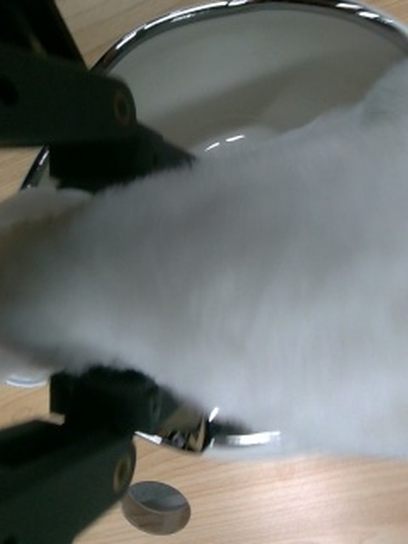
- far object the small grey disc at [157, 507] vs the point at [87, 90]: small grey disc at [157, 507]
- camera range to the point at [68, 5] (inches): 6.3
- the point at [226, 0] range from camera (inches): 5.9
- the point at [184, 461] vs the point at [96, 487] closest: point at [96, 487]
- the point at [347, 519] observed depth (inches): 10.0
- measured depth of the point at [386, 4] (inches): 5.8
